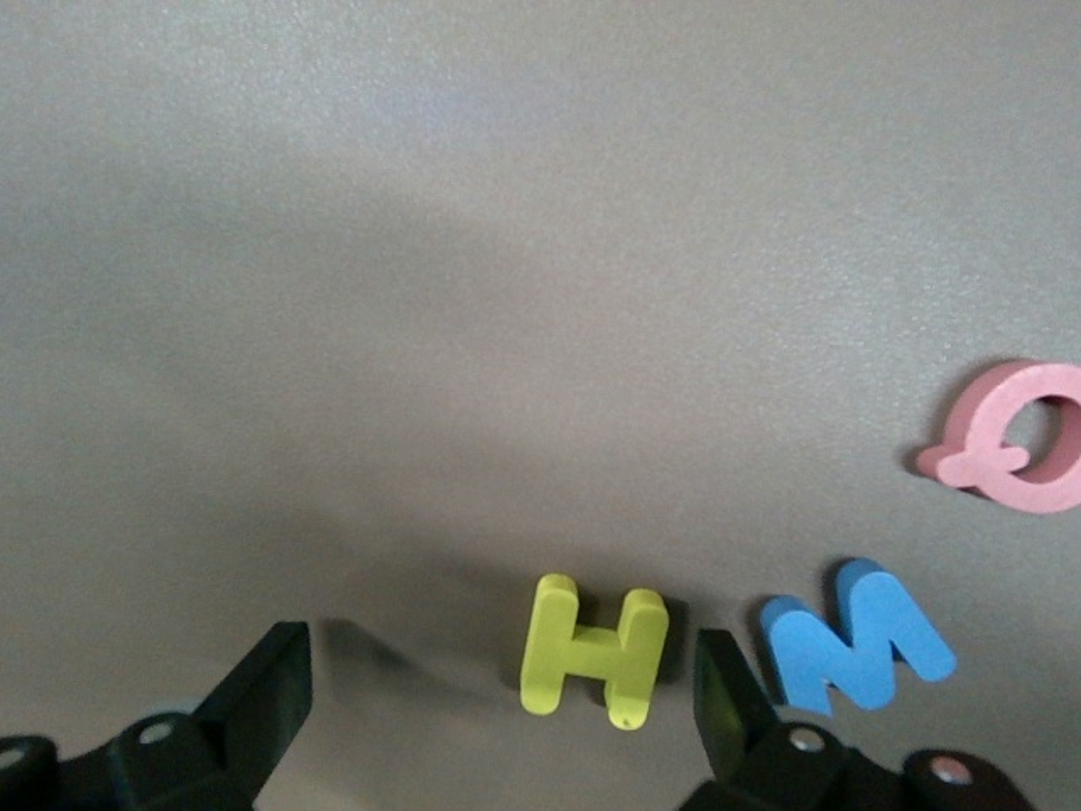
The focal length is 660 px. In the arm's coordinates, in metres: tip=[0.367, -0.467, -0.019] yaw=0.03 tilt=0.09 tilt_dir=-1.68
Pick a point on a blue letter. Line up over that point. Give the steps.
Blue letter: at (880, 612)
Where the gripper would land: (504, 660)
Gap right in the image ≈ 0.086 m
Gap up in the image ≈ 0.019 m
Image right, in the arm's axes = (cos(yaw), sin(yaw)) = (cos(0.03), sin(0.03)) = (1.000, 0.030)
Image up, in the arm's axes = (-sin(yaw), cos(yaw)) = (-0.030, 1.000)
Move = gap right * image right + gap up * image up = 0.086 * (1.000, 0.030) + 0.019 * (-0.030, 1.000) = (0.085, 0.022) m
Target = tip + move = (0.367, -0.467) + (0.085, 0.022) = (0.452, -0.445) m
Length of the move = sqrt(0.085^2 + 0.022^2) = 0.088 m
Lined up to begin with (within 0.02 m)? 0.088 >= 0.02, so no
